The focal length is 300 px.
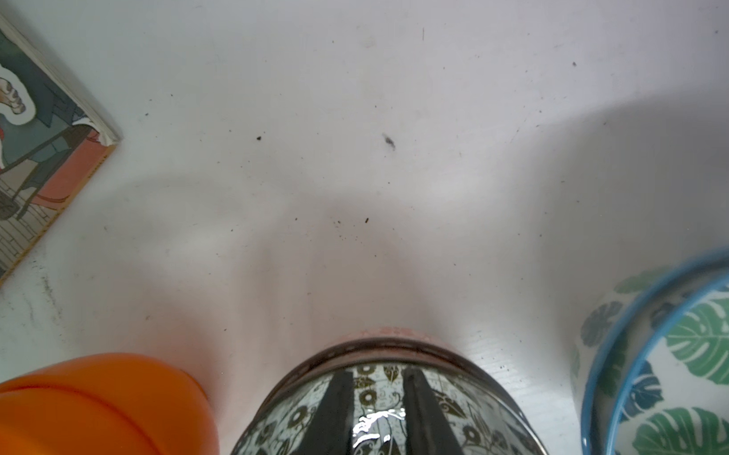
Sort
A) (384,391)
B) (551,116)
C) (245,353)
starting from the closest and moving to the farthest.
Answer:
(384,391) < (551,116) < (245,353)

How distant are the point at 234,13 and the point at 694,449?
298mm

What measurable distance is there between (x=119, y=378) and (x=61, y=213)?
108 mm

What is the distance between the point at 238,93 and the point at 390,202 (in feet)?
0.319

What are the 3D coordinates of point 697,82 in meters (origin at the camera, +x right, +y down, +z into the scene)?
(0.165, -0.067, 0.137)

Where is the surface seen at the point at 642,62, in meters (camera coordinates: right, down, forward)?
(0.138, -0.077, 0.138)

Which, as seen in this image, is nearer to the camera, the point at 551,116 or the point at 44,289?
the point at 551,116

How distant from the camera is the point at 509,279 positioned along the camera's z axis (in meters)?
0.156

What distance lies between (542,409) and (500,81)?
6.43 inches

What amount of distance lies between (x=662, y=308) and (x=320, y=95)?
0.527ft

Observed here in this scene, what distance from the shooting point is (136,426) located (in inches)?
4.72

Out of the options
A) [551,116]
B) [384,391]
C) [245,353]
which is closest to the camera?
[384,391]

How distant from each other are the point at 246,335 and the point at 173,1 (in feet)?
0.567

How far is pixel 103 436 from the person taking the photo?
0.365 ft

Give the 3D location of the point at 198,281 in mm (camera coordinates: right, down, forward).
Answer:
(-93, 28, 175)

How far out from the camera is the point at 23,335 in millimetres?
191

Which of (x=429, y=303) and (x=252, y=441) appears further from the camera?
(x=429, y=303)

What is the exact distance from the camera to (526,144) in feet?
0.485

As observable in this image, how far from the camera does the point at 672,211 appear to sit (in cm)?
14.5

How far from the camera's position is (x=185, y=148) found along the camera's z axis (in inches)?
6.57

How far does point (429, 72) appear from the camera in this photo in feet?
0.488

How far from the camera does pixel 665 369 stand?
13.5 centimetres
